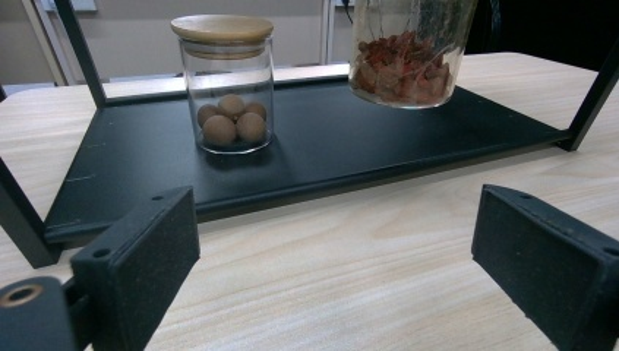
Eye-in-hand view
Q1. Camera distance of the wooden lid? No need to be exact.
A1. About 197 mm.

Q2. Can you tell how far point (404, 62) is from the camera? No need to be exact.
A2. The camera is 173 mm from point (404, 62).

Q3. Is point (539, 119) more in the foreground than point (214, 144)? True or false?
A3. False.

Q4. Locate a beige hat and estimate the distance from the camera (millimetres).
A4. I'd need a view that shows the beige hat, and this one doesn't.

